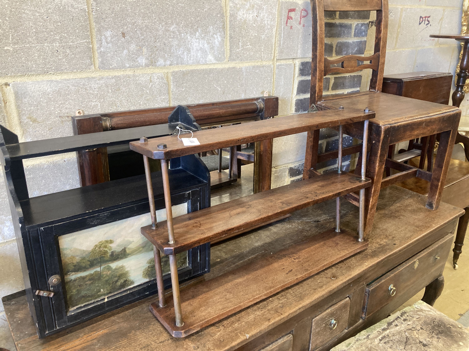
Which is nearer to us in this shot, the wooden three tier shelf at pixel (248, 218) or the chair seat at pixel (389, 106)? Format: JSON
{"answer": "wooden three tier shelf"}

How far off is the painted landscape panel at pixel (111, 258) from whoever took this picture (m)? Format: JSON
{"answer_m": 1.47}

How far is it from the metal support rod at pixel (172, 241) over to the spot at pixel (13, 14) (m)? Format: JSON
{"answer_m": 0.74}

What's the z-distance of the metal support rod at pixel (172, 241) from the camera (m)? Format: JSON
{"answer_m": 1.39}

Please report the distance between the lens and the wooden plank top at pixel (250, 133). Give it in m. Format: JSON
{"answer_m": 1.46}

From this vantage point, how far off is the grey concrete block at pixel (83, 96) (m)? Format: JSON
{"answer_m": 1.61}

